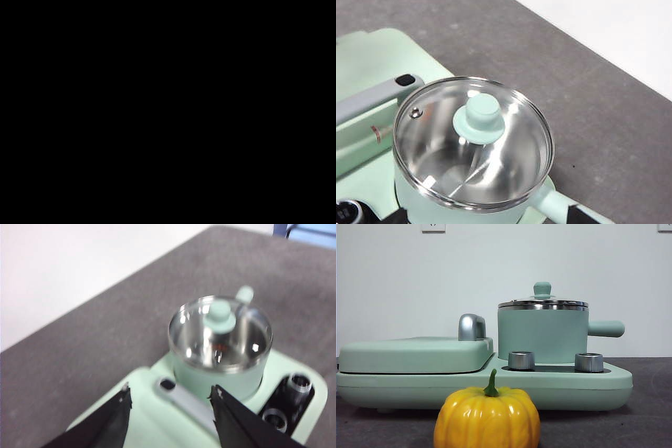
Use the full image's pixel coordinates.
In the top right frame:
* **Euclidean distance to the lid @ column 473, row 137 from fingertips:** 6.9 in
